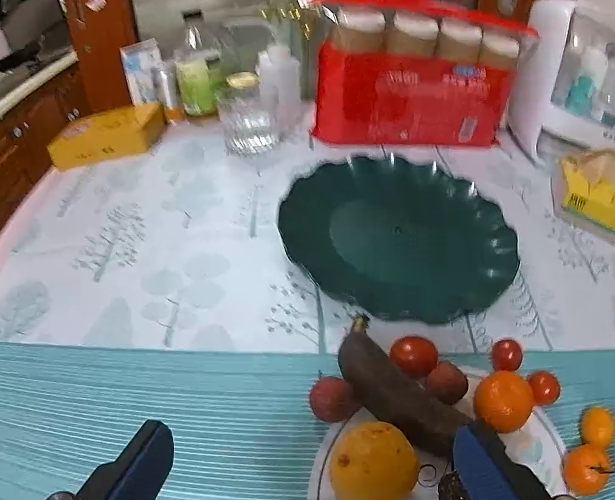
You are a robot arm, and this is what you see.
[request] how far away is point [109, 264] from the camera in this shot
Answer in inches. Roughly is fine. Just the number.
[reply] 14
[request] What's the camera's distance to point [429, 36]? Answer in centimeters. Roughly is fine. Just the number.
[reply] 39
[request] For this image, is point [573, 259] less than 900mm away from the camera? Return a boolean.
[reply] True
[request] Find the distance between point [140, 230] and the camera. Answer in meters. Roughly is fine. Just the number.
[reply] 0.39
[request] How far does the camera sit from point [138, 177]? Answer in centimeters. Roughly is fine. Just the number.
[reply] 47
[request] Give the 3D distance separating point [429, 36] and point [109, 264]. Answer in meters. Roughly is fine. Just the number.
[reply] 0.45
